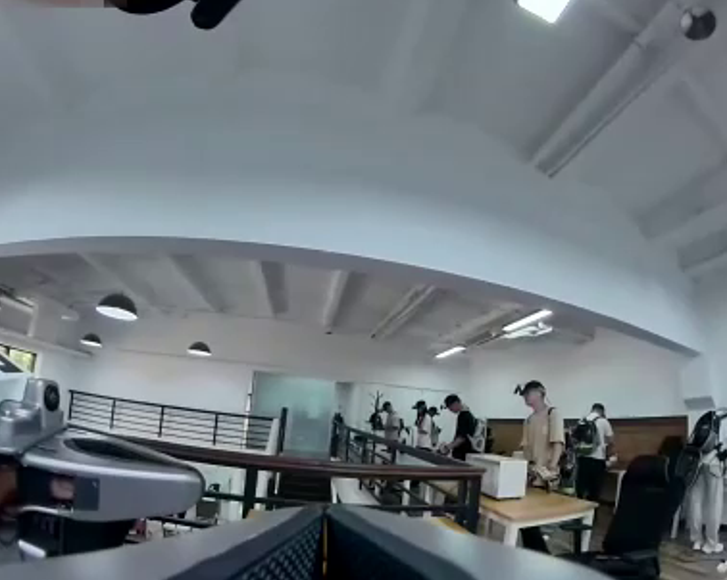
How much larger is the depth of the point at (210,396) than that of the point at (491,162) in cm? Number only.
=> 295
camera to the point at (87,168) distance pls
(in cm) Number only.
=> 155
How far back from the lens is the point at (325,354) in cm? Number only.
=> 600
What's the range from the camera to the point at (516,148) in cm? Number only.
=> 248
